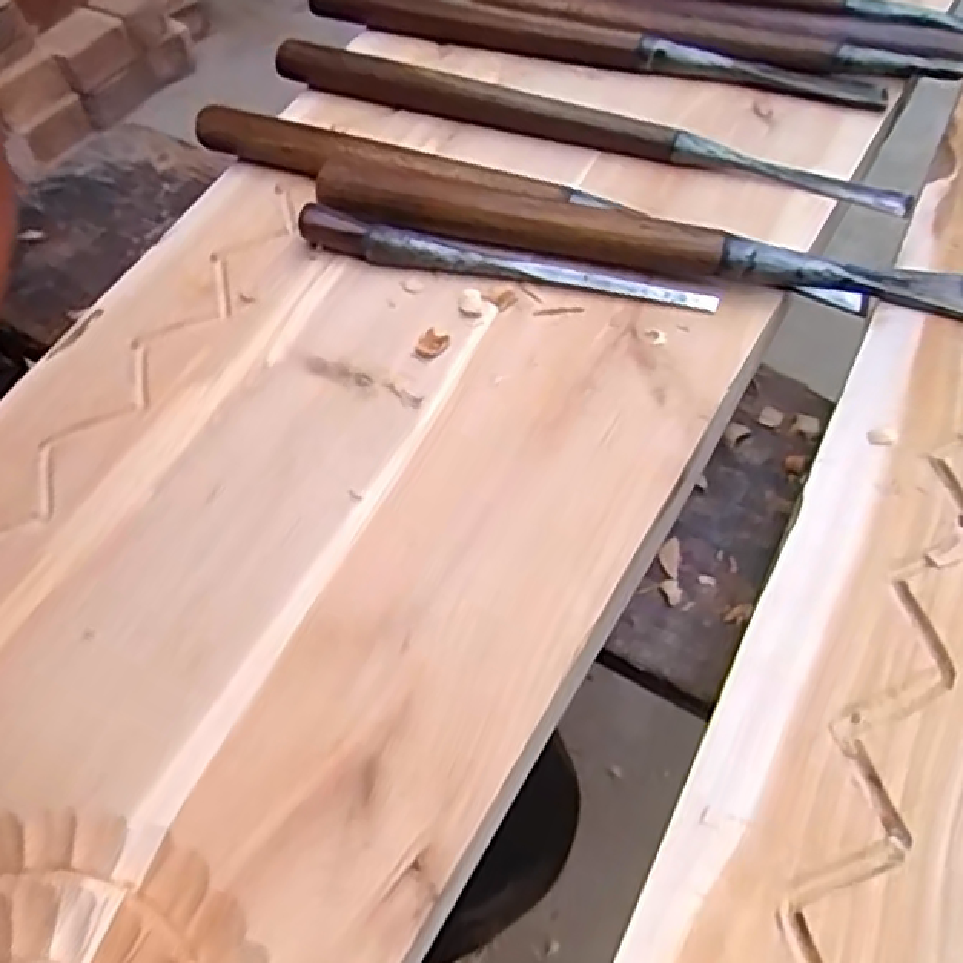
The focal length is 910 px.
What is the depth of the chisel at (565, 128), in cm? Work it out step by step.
Edges: (277, 58), (904, 195)
True span ≈ 25.2 cm
Apparent span = √((904 − 277)² + (195 − 58)²) = 642 px
Distance from the camera = focal length × true span ÷ apparent span = 910 × 25.2 ÷ 642 = 35.7 cm
